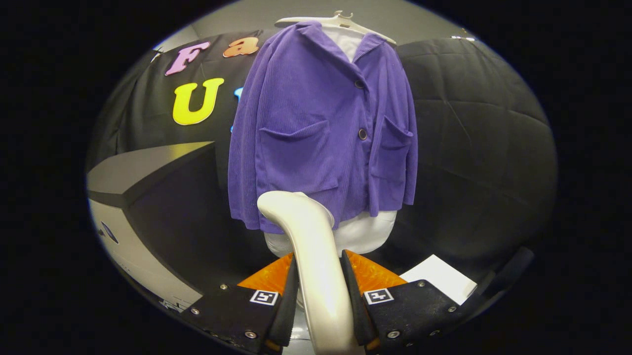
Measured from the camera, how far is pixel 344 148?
0.300m

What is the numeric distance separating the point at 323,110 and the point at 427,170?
63.9 cm

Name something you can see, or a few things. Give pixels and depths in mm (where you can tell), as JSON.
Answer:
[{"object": "white sheet", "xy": [440, 278]}, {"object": "garment steamer", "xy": [316, 266], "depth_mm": 102}, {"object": "purple jacket", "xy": [324, 133], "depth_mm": 288}, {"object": "white hanger", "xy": [336, 20]}, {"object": "white garment", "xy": [365, 234]}]

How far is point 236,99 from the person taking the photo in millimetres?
686

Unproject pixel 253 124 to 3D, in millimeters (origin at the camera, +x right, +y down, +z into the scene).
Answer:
(-123, -124, 259)

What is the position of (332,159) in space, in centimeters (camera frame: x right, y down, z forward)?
(2.2, -5.3, 30.5)

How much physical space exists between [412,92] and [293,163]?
2.795ft

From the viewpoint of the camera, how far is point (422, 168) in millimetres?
680

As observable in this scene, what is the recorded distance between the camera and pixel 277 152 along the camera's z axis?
28.2cm

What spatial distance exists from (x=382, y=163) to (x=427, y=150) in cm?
51.2

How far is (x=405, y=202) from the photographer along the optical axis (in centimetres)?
40.6

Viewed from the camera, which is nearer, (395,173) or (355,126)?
(355,126)

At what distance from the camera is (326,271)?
98mm

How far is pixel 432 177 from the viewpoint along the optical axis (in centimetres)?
63.1

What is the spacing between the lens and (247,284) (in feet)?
0.258

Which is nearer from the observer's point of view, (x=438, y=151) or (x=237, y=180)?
(x=237, y=180)

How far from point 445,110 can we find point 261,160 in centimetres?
79.0

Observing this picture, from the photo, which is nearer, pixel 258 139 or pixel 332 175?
pixel 258 139
